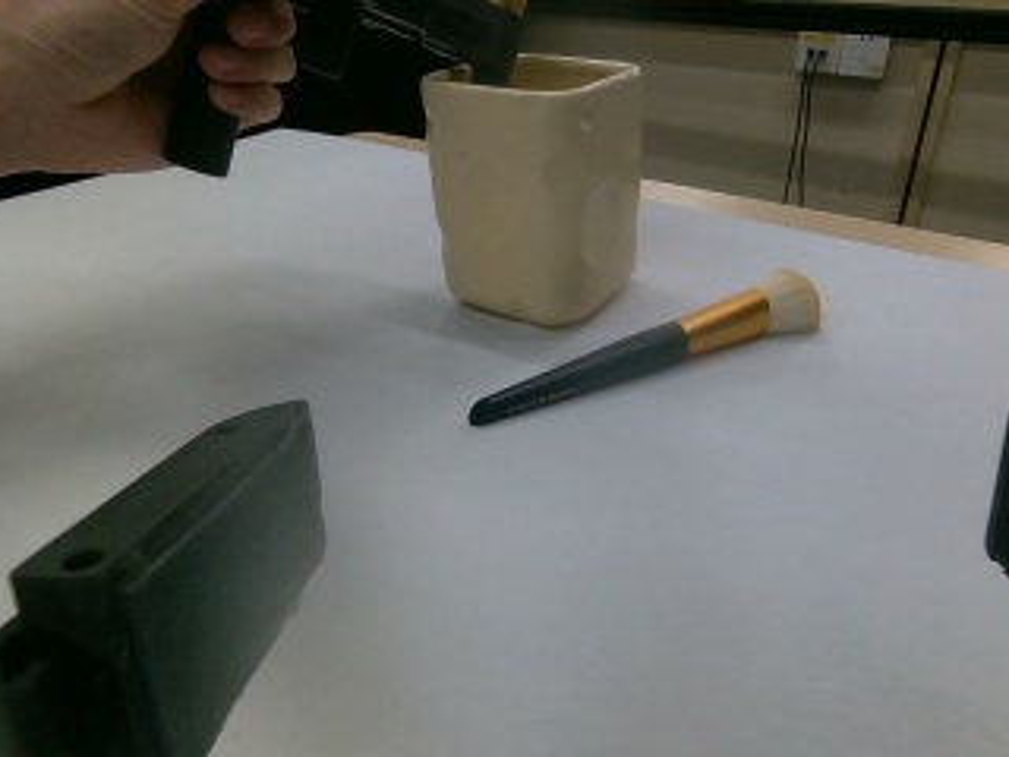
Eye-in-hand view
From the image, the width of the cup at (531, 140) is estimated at 10 centimetres.
